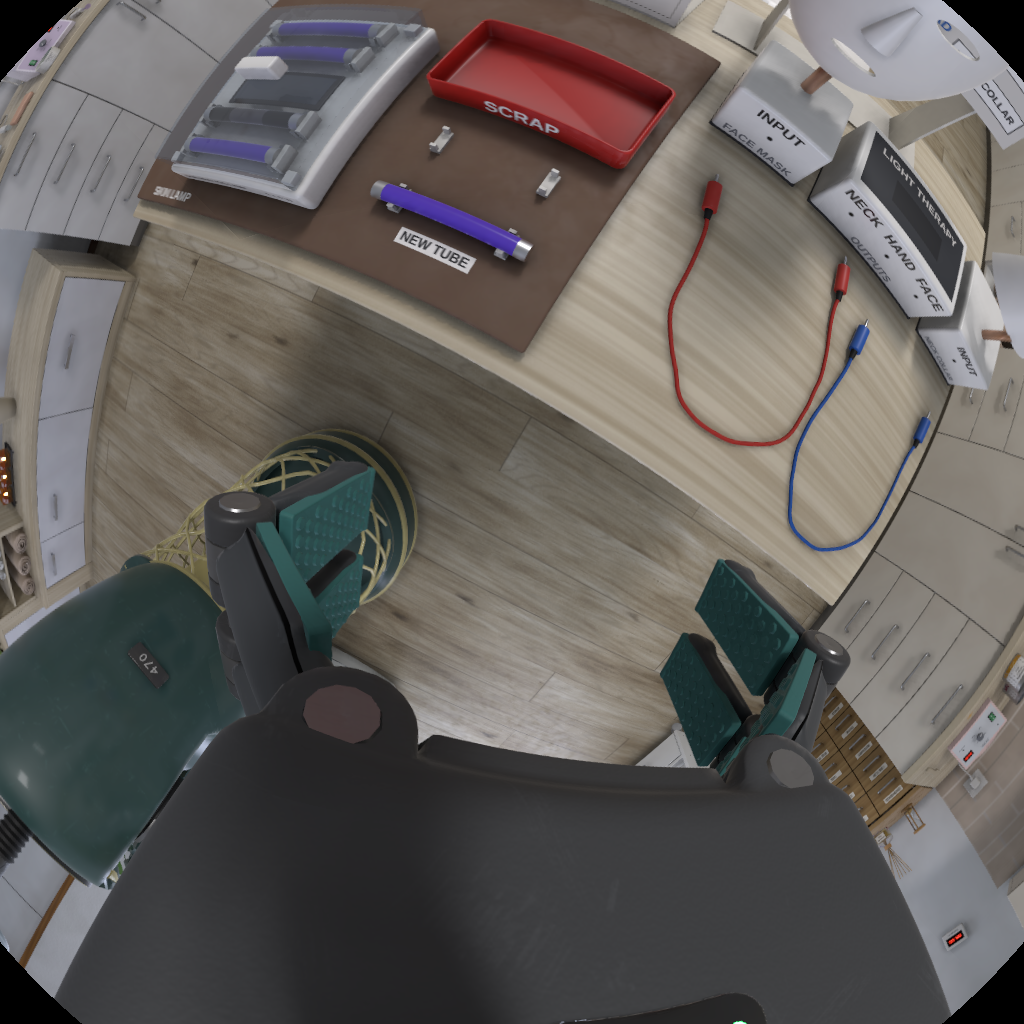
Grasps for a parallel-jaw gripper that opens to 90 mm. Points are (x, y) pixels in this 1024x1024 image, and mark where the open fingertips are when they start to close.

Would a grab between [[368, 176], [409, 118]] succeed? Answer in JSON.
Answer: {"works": false, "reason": "misses"}

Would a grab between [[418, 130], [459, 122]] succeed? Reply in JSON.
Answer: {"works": false, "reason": "misses"}

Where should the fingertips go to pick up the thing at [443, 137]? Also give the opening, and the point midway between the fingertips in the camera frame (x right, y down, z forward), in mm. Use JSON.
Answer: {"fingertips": [[412, 144], [473, 139]], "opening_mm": 51, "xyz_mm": [-57, -305, 229]}

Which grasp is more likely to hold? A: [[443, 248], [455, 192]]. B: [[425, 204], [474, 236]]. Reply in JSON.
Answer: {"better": "A", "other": "too_narrow"}

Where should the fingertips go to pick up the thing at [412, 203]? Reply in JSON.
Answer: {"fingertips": [[438, 238], [462, 202]]}

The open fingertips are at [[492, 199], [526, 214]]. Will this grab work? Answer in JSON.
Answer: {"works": false, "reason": "misses"}

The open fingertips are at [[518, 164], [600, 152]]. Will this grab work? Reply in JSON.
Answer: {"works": false, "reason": "misses"}

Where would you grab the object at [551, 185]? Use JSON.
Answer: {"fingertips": [[535, 158], [561, 212]]}

